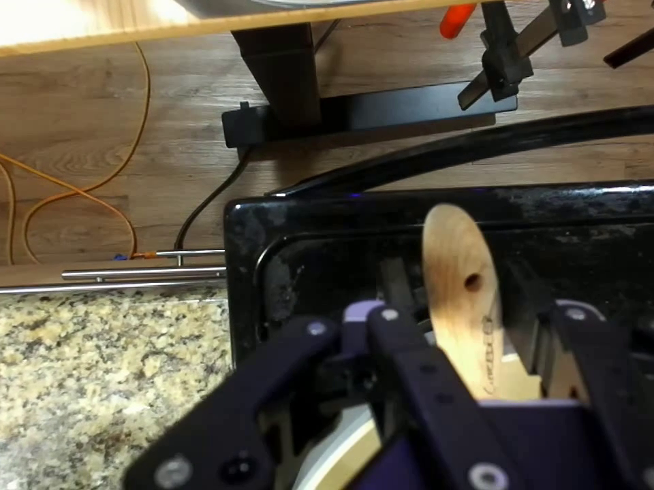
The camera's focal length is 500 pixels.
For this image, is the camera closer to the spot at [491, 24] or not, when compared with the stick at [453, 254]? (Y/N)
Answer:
N
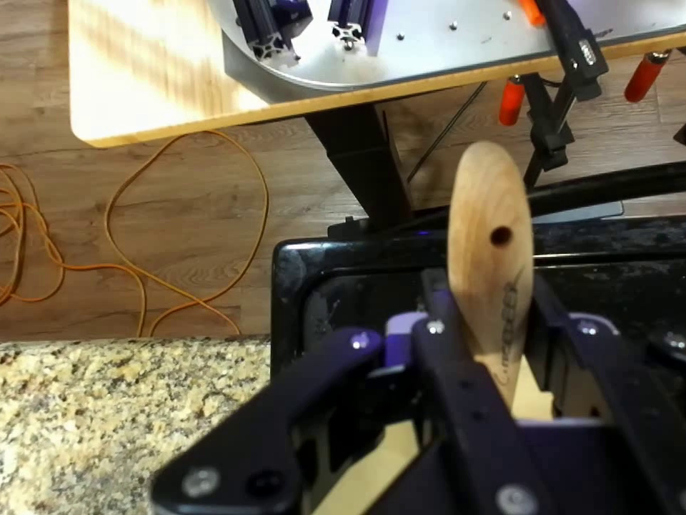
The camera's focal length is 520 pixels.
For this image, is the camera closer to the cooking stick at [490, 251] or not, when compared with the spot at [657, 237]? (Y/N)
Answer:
Y
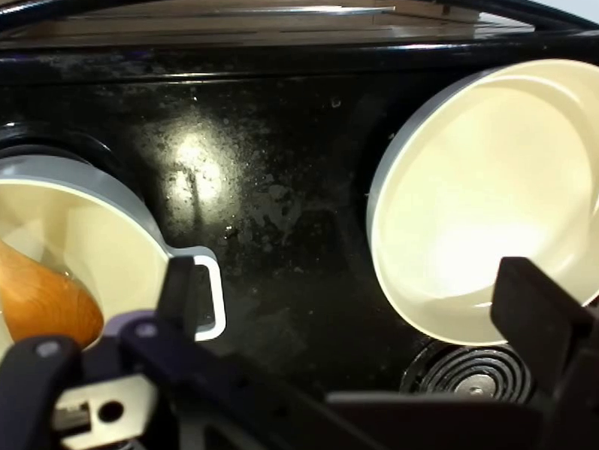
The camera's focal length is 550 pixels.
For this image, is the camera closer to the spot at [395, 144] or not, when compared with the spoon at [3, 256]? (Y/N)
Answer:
N
